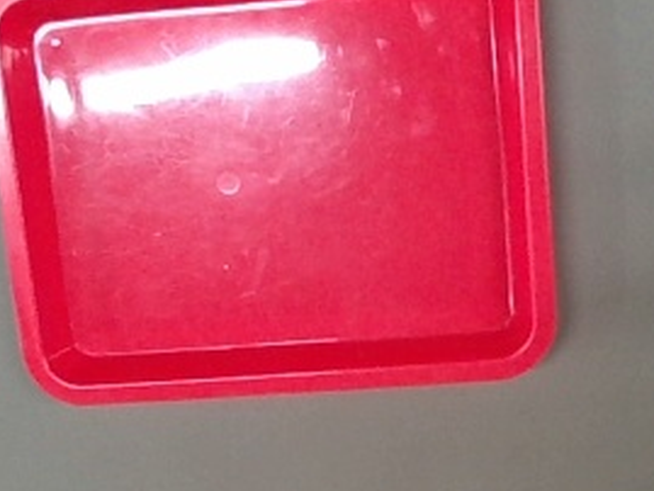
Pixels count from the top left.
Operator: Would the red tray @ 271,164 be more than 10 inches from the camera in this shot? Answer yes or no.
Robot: yes
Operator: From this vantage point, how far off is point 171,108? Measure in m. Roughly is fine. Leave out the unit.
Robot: 0.60
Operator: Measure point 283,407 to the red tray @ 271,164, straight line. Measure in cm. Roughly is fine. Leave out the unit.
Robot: 16
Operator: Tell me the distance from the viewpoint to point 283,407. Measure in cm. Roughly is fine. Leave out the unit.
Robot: 62
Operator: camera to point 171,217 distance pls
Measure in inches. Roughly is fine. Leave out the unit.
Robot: 24
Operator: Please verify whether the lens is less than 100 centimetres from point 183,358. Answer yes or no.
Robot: yes
